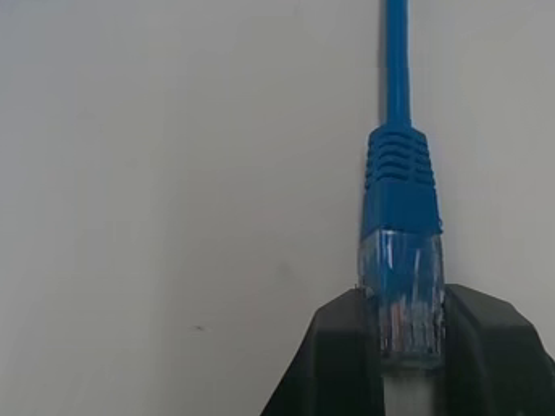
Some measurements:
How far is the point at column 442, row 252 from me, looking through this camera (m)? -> Looks like 0.097 m.
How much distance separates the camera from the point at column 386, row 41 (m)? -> The depth is 0.130 m.
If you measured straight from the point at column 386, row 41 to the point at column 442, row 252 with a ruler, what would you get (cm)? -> I'd say 5.3 cm.
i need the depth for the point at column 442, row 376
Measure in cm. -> Close to 9.2 cm.
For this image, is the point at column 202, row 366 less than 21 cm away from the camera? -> yes
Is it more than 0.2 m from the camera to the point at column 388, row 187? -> no
